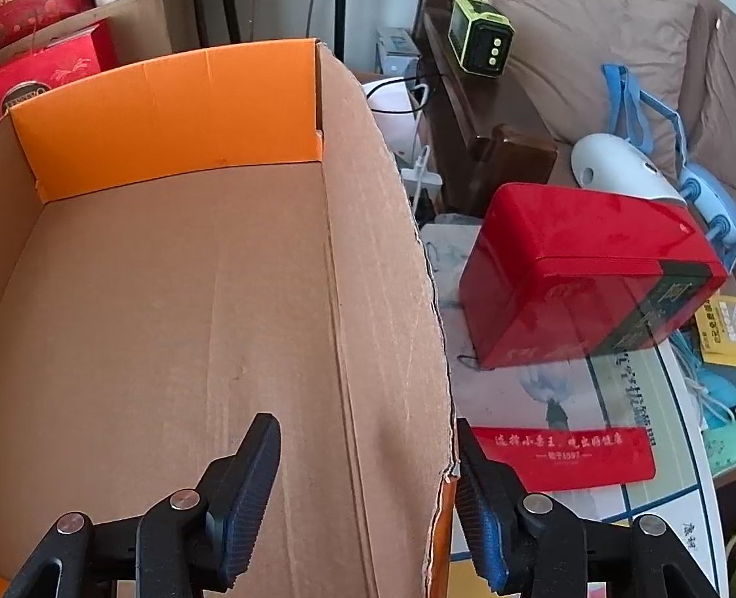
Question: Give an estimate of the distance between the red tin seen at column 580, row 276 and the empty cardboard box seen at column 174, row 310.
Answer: About 226 millimetres

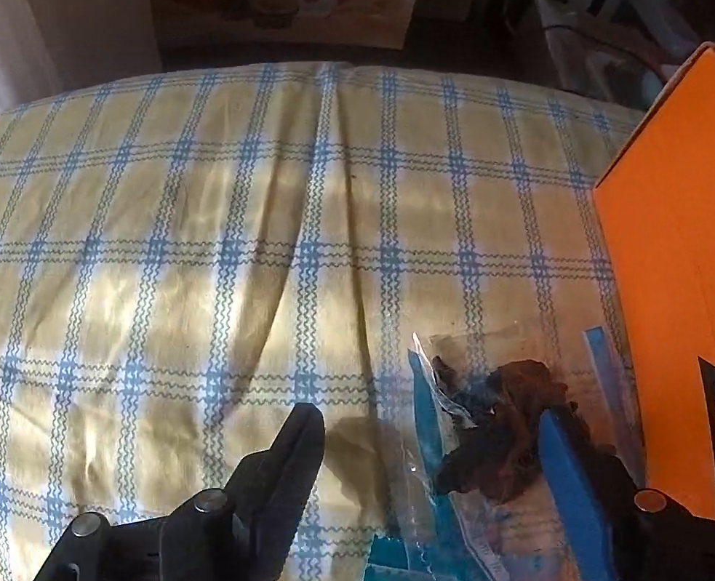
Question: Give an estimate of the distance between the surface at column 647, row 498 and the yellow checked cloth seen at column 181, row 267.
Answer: About 153 millimetres

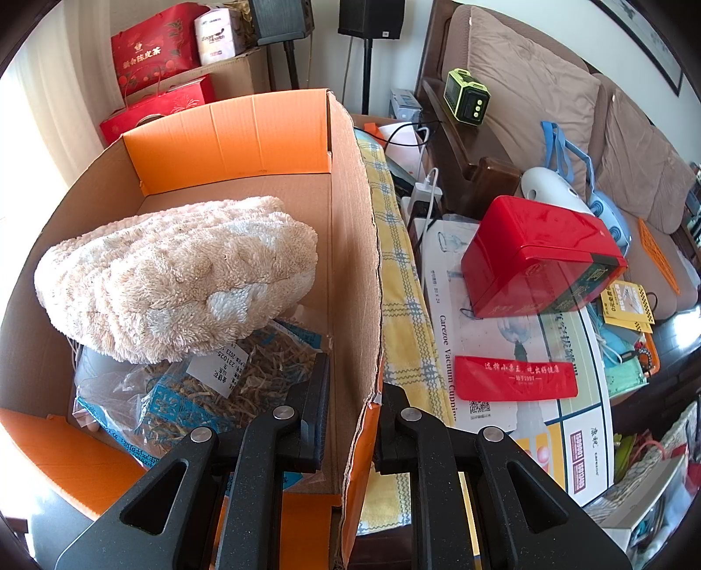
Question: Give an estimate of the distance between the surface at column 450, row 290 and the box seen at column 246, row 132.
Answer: About 274 millimetres

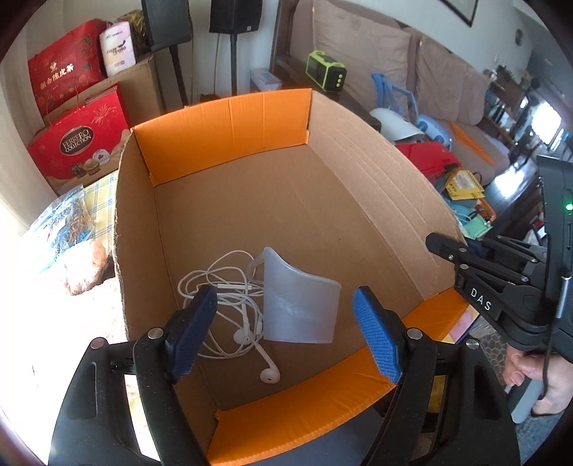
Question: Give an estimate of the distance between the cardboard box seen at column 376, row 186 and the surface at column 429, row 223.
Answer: About 78 millimetres

